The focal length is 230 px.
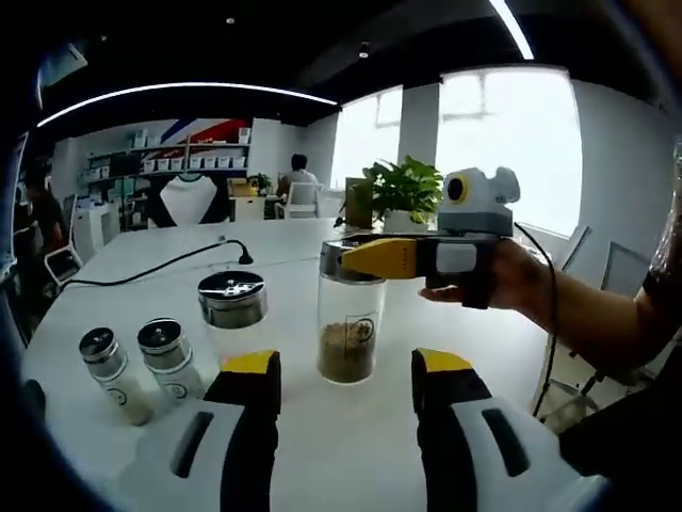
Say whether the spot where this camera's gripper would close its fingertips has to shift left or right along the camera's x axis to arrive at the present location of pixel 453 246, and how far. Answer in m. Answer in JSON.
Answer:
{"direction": "right", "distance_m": 0.076}

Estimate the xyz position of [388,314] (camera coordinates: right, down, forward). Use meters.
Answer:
(0.069, 0.103, 0.371)

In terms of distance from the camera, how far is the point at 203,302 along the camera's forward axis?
13.2cm

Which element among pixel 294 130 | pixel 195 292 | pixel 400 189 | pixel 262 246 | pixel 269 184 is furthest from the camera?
pixel 294 130

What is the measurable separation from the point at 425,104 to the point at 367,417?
3239 mm

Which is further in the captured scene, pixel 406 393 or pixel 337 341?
pixel 406 393

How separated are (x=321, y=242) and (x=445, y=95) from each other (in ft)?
9.121

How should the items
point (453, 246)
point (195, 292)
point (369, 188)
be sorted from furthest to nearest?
1. point (369, 188)
2. point (195, 292)
3. point (453, 246)

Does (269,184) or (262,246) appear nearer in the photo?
(262,246)

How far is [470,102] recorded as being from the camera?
75.43 inches

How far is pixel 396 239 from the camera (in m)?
0.144

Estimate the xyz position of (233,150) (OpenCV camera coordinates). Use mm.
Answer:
(-2600, -2342, 4238)

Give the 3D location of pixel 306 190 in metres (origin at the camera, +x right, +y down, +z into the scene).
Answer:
(-0.512, -0.777, 2.639)

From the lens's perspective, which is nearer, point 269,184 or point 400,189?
point 400,189

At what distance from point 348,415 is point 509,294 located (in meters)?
0.203

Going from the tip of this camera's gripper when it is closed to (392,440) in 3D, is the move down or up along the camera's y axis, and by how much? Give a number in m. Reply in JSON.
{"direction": "down", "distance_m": 0.116}

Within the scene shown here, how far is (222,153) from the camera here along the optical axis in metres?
4.096

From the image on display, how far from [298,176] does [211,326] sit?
9.164 ft

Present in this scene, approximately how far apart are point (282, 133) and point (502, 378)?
230.92 inches

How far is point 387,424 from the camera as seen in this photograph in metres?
0.166

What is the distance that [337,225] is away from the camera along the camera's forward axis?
3.095 ft

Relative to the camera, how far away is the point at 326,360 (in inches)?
6.73

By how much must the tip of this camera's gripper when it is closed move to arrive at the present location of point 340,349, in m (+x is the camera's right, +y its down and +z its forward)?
(-0.003, 0.024, 0.039)

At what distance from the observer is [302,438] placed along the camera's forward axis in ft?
0.467

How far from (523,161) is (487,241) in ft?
7.807

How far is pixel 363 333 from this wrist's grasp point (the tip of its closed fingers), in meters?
0.044

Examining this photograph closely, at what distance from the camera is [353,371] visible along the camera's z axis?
0.169 metres
